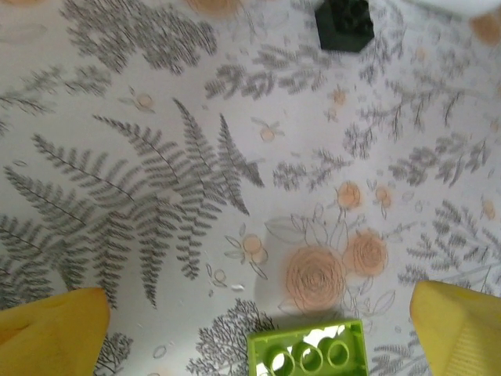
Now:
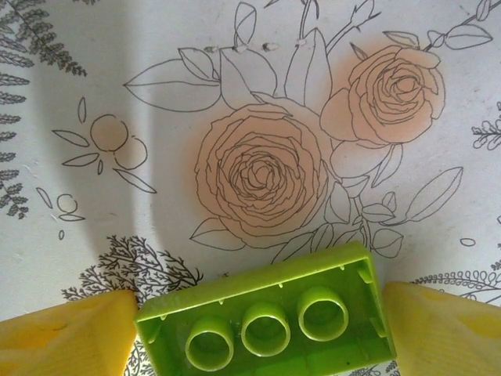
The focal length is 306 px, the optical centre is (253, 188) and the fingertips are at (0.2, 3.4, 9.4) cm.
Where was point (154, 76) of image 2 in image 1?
[278, 223]
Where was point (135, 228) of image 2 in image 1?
[251, 296]
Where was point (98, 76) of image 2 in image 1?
[254, 216]
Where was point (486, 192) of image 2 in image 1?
[403, 305]
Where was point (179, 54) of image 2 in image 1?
[291, 217]
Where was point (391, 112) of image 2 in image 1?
[369, 261]
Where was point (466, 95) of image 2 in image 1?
[395, 260]
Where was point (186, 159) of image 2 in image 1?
[284, 264]
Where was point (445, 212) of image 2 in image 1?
[388, 312]
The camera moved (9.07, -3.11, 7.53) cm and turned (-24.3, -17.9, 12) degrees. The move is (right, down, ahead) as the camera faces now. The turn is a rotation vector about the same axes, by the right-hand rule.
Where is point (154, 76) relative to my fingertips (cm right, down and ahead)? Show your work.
In image 1: (278, 223)
Lens distortion: small
With the camera's turn undone = (278, 223) rotated by (24.3, 17.9, -12) degrees = (378, 69)
Disparity in x = 378 - 154 = 224 px
Pixels from centre = 378 - 253 = 125 px
Depth = (focal length · move right - pixels from centre · move ahead) / disparity = (306 · 9.07 - 125 · 7.53) / 224 = (2775.42 - 941.25) / 224 = 1834.17 / 224 = 8.2 cm
Right of the camera = (x - centre x) · depth / focal length = (154 - 253) · 8.2 / 306 = -2.7 cm
Down from the camera = (y - centre y) · depth / focal length = (76 - 188) · 8.2 / 306 = -3.0 cm
Offset = (right, down, depth) - fingertips = (-2.7, -3.0, 8.2) - (0.2, 3.4, 9.4) = (-2.9, -6.4, -1.2) cm
Would closing now pinch that exact spot? no
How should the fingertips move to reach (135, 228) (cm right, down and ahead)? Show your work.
In image 1: (251, 296)
Lens distortion: small
With the camera's turn undone = (251, 296) rotated by (24.3, 17.9, -12) degrees = (357, 152)
Disparity in x = 357 - 135 = 222 px
Pixels from centre = 357 - 253 = 104 px
Depth = (focal length · move right - pixels from centre · move ahead) / disparity = (306 · 9.07 - 104 · 7.53) / 222 = (2775.42 - 783.12) / 222 = 1992.3 / 222 = 9.0 cm
Right of the camera = (x - centre x) · depth / focal length = (135 - 253) · 9.0 / 306 = -3.5 cm
Down from the camera = (y - centre y) · depth / focal length = (228 - 188) · 9.0 / 306 = 1.2 cm
Offset = (right, down, depth) - fingertips = (-3.5, 1.2, 9.0) - (0.2, 3.4, 9.4) = (-3.7, -2.2, -0.4) cm
Would closing now pinch that exact spot? no
